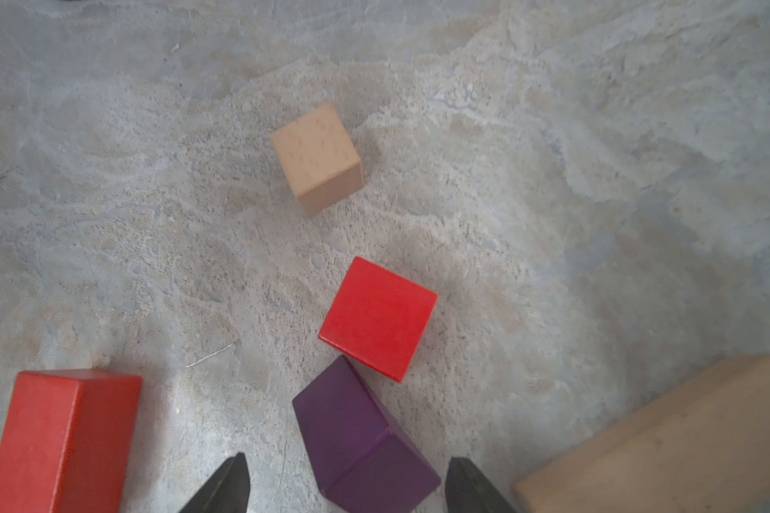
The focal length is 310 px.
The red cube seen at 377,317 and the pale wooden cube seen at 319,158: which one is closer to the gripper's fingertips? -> The red cube
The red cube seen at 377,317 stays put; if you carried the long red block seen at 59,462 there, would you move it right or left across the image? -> Right
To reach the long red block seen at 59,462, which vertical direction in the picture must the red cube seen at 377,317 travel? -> Down
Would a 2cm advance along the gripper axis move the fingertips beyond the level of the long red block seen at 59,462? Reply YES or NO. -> YES
